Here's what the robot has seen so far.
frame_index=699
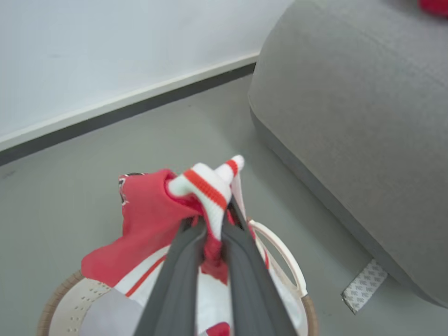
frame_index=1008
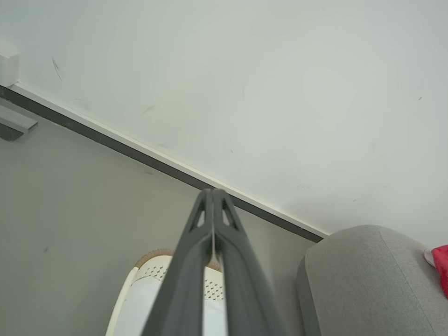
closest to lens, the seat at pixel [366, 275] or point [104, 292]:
Point [104, 292].
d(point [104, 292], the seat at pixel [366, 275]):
23 inches.
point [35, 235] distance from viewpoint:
17 inches.
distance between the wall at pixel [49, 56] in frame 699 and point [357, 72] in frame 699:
20 inches.
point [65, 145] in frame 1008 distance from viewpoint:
25 inches.
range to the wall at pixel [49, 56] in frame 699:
16 inches.
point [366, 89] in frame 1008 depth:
24 inches.
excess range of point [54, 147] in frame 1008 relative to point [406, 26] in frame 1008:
4 inches.
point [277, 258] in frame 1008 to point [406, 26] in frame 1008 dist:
28 inches.
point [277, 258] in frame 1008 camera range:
31 inches.
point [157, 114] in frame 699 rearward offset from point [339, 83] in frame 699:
11 inches.
